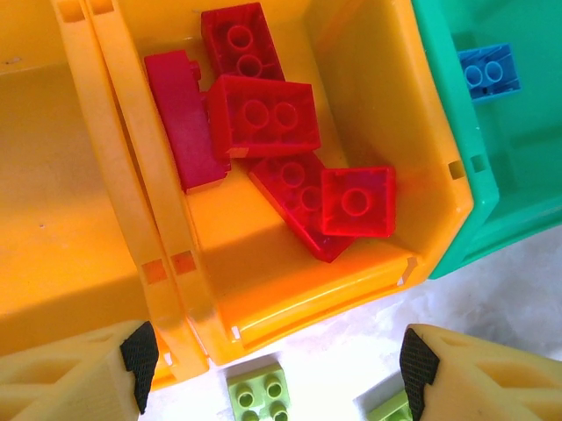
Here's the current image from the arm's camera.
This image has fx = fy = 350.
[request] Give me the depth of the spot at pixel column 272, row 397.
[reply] 18.5 cm.
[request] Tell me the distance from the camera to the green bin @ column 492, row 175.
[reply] 14.2 cm.
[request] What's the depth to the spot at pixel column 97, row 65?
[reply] 11.1 cm.
